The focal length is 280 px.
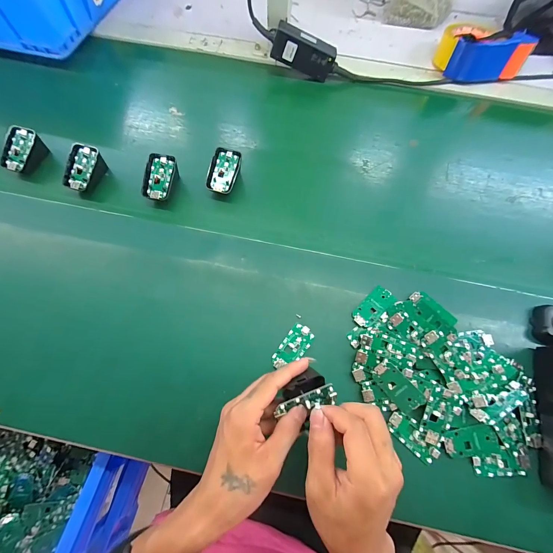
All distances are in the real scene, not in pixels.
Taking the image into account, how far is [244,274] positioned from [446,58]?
575mm

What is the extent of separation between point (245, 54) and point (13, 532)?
37.87 inches

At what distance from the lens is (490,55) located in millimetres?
512

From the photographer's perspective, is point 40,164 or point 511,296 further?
point 40,164

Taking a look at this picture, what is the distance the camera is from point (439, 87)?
1.802ft

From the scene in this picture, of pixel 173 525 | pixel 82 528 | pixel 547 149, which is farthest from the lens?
pixel 547 149

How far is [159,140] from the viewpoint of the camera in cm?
49.1

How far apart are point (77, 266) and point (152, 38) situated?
1.774 ft

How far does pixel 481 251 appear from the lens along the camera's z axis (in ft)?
1.427

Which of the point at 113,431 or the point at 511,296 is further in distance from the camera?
the point at 511,296

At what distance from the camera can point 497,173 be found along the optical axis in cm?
47.3

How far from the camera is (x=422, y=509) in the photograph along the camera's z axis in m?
0.308

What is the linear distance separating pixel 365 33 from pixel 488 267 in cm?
56.6

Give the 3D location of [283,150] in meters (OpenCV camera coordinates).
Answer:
(0.016, -0.314, 0.692)

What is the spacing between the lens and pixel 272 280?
38.3 centimetres

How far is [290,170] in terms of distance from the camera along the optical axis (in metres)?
0.716

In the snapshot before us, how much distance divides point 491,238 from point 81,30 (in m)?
0.850

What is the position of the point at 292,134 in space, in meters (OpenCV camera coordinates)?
(0.039, -0.342, 0.673)

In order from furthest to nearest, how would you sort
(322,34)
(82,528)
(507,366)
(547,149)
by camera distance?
(322,34) → (547,149) → (82,528) → (507,366)

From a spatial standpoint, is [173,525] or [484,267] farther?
[484,267]

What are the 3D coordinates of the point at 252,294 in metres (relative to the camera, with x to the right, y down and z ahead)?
(-0.033, 0.024, 0.382)

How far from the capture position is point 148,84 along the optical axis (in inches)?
26.06

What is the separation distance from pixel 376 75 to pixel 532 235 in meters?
0.405
